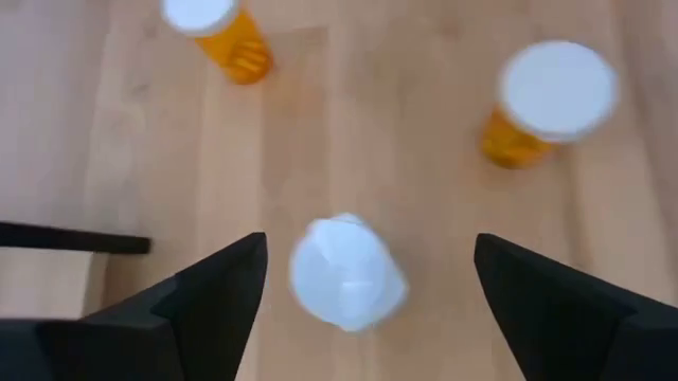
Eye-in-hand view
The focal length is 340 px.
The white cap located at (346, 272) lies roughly 2 cm from the fingertips.
